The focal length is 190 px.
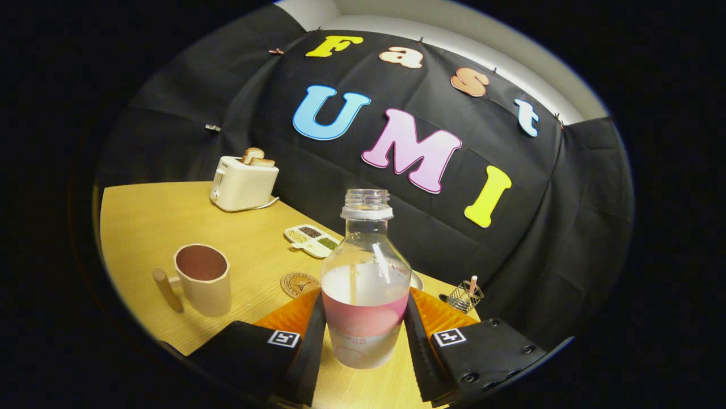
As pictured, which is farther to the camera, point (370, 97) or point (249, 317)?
point (370, 97)

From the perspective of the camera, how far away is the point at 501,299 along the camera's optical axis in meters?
0.655

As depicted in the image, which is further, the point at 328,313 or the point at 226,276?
the point at 226,276

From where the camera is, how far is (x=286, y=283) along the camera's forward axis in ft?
0.957

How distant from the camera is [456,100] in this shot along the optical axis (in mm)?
633

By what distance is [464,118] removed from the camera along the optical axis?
2.104 feet

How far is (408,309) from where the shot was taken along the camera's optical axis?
10.6 centimetres

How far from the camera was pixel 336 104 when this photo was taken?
2.255ft

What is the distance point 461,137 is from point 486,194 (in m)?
0.295

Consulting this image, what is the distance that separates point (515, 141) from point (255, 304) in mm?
1124

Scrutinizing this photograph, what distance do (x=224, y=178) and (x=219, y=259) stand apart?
369 mm

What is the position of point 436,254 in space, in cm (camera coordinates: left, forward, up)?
(-28.3, 71.9, -20.5)

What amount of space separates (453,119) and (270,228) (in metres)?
0.846

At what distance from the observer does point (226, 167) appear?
40.3 centimetres

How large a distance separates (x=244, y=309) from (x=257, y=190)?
0.453 m

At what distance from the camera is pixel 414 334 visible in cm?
7.7

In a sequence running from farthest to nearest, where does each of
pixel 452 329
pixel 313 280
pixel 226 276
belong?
pixel 313 280 > pixel 226 276 > pixel 452 329

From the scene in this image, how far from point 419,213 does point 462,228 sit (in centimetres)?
20.1

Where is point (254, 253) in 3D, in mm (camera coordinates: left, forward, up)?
(256, 352, -106)

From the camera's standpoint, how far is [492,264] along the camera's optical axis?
69.6cm

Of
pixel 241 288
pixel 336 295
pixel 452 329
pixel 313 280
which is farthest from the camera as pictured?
pixel 313 280

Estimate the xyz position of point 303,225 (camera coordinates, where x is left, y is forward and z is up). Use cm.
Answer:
(20.4, 56.1, -4.9)
